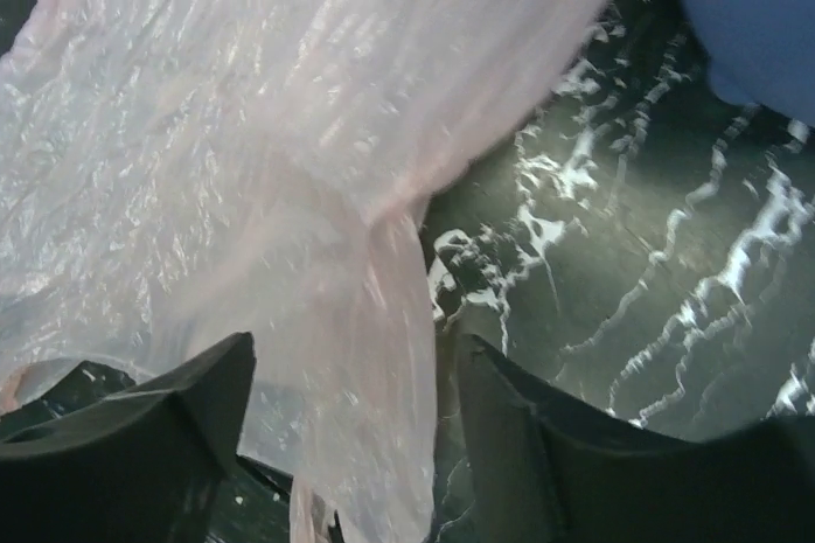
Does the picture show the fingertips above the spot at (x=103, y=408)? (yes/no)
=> yes
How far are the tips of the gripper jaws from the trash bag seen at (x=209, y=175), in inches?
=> approximately 7.8 in
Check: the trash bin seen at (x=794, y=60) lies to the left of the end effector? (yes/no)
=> no
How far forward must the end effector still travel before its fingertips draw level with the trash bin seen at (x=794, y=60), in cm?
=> approximately 11.0 cm
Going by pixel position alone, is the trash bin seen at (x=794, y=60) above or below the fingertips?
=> above
